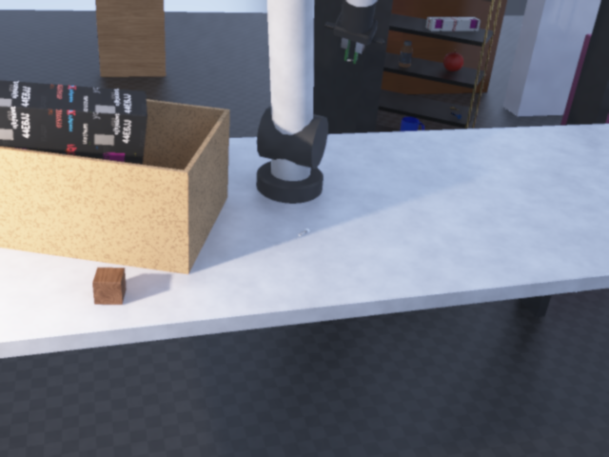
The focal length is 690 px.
1. How far back from the lens is the cube at <108, 286> in meters? Just the number.
0.95
2. What's the depth of the surface at <461, 70> in this frame in meters? Just the number.
2.80
3. Next, the distance between the cube at <108, 286> and the surface at <148, 131>. (in meters) Just the number.
0.37
4. So how far away from us is the surface at <605, 200> in this picture in meters? Just the number.
1.38
5. Estimate how far from the lens the surface at <54, 255> is. (in meters) Just the number.
1.06
6. Which is closer to the camera if you compare the surface at <148, 131> and the surface at <116, 319>?
surface at <116, 319>
7. distance the surface at <461, 70> and the surface at <54, 255>
(in meters) Just the number.
2.13
8. For this image, determine the depth of the surface at <424, 348>. (in meters) Just the number.
2.06
